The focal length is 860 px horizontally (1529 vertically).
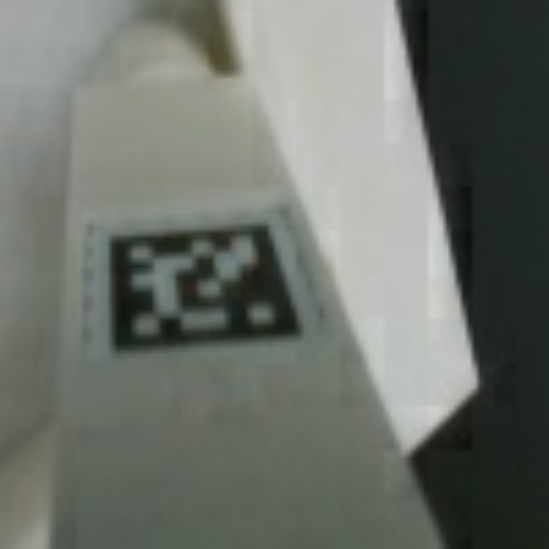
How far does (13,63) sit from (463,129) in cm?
9.6

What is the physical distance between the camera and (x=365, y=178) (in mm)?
161

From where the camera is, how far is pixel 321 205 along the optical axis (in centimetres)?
16.0

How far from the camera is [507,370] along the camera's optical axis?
0.682ft

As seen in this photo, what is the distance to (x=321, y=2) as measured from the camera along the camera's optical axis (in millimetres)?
153

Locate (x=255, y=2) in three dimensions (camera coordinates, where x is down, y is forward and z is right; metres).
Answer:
(-0.027, 0.150, -0.003)

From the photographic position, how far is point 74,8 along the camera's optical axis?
168mm

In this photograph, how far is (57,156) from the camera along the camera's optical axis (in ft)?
0.567

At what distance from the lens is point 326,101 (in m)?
0.157

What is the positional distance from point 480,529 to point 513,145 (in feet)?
0.174

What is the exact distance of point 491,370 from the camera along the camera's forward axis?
0.207 m

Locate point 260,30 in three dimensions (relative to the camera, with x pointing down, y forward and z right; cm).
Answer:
(-2.4, 15.2, -0.2)

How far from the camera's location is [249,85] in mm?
153

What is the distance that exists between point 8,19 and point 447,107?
0.094m

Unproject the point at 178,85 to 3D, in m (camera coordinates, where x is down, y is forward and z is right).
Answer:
(-0.019, 0.151, -0.017)
